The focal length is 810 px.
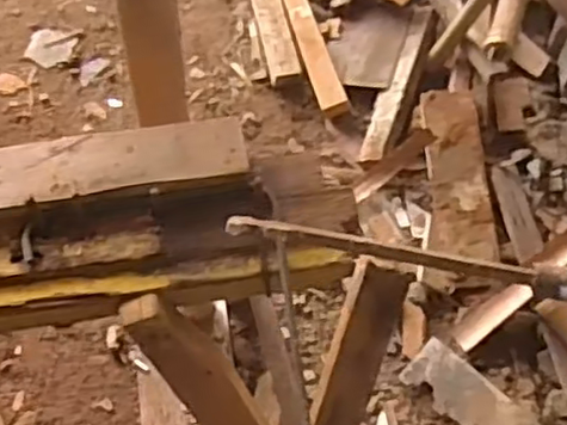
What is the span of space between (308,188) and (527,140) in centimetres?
103.5

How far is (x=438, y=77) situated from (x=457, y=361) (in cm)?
59.3

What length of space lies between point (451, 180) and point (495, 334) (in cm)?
29.3

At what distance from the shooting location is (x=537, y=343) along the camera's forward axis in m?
1.46

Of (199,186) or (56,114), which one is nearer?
(199,186)

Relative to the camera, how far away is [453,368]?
56.42 inches

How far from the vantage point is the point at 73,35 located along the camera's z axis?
5.870 ft

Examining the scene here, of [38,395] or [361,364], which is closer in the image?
[361,364]

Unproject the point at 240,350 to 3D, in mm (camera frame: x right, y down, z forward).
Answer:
(-77, 245, 1442)

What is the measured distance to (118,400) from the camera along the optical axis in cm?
141.2

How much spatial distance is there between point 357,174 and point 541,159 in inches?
14.16

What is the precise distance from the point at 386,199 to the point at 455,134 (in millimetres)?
182

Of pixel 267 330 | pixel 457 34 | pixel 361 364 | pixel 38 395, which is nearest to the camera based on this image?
pixel 361 364

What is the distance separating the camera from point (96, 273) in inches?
26.37

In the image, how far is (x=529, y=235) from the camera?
1534mm

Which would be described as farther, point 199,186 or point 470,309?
point 470,309

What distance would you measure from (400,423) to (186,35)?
3.035ft

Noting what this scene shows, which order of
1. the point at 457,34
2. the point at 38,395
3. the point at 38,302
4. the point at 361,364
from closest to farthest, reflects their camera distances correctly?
the point at 38,302 → the point at 361,364 → the point at 38,395 → the point at 457,34

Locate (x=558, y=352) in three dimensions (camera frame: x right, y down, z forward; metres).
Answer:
(0.466, 0.238, 1.416)

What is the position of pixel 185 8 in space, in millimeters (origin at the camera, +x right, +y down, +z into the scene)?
(-221, -458, 1812)

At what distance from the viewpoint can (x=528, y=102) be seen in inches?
65.43

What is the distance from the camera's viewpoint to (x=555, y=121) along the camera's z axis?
1651mm

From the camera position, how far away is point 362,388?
92.9 cm
